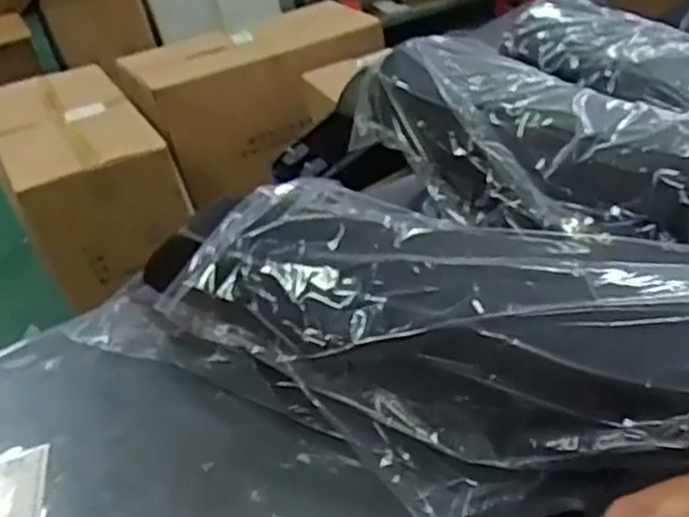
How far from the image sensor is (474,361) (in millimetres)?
543

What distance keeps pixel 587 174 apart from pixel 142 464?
50.7 cm

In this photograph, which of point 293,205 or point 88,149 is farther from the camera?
point 88,149

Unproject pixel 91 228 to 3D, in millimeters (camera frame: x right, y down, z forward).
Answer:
(-600, -67, 1952)

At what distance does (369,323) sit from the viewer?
1.924ft

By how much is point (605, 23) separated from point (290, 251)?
0.572 metres

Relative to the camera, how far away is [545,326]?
52.7cm

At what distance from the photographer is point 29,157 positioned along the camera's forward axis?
198.2 cm

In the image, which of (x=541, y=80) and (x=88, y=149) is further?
(x=88, y=149)

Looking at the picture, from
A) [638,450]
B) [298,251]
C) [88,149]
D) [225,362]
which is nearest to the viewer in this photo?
[638,450]

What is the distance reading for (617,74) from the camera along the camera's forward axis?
0.872 metres

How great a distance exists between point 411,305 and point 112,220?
1482 mm

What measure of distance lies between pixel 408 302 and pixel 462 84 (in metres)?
0.386

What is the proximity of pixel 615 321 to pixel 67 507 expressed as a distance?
51.0cm

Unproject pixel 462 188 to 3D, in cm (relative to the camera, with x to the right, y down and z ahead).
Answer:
(13.8, -8.1, 84.7)

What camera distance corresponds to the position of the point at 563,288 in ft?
1.822

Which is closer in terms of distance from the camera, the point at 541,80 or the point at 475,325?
the point at 475,325

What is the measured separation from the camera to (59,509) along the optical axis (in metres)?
0.699

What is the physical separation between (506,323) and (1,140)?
6.220ft

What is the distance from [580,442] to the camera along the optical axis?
0.498 m

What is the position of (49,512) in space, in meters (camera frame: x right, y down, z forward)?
(-0.258, 0.229, 0.705)

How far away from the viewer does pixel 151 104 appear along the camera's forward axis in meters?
2.472

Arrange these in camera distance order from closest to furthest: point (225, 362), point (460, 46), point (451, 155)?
point (225, 362)
point (451, 155)
point (460, 46)
